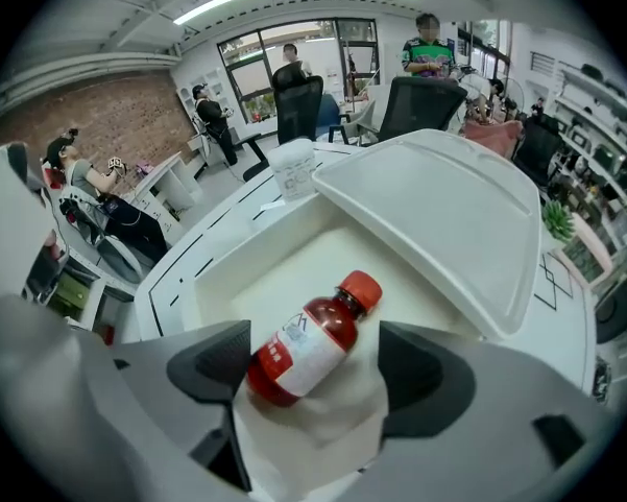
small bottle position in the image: column 308, row 340
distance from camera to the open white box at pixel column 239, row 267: 15.1 cm
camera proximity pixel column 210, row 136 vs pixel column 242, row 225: pixel column 242, row 225
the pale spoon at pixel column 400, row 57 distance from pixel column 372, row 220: pale spoon not found
